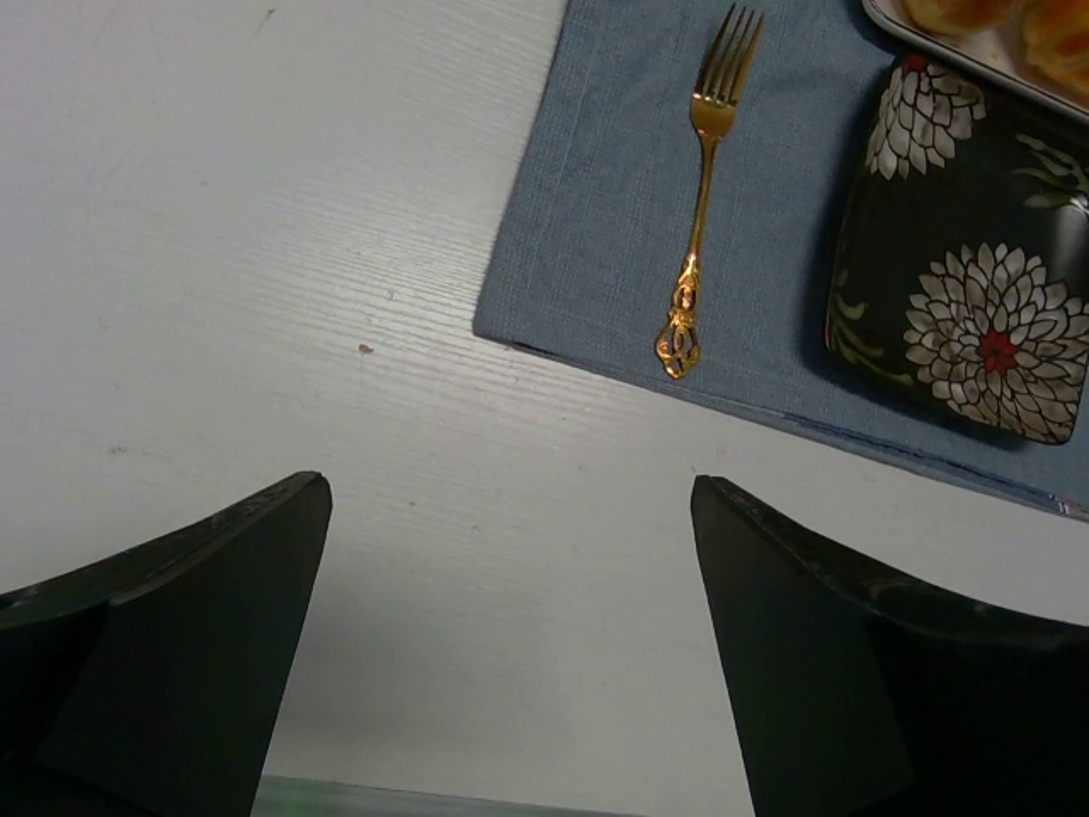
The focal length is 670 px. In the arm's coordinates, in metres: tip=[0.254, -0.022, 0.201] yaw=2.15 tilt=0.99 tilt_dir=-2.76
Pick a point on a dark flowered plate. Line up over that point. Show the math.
Dark flowered plate: at (958, 307)
Going straight down, the gripper lands at: (412, 476)
Gap right in the image ≈ 0.327 m
Gap up in the image ≈ 0.102 m
Image right, in the arm's axes = (cos(yaw), sin(yaw)) = (cos(2.15), sin(2.15)) = (-0.547, 0.837)
Image up, in the arm's axes = (-sin(yaw), cos(yaw)) = (-0.837, -0.547)
Move = gap right × image right + gap up × image up = 0.327 × (-0.547, 0.837) + 0.102 × (-0.837, -0.547) = (-0.264, 0.218) m
New position = tip + move = (0.254, -0.022) + (-0.264, 0.218) = (-0.010, 0.196) m
Distance to move = √((-0.264)² + 0.218²) = 0.342 m
Lined up before the move (within 0.02 m)? 0.342 ≥ 0.02, so no
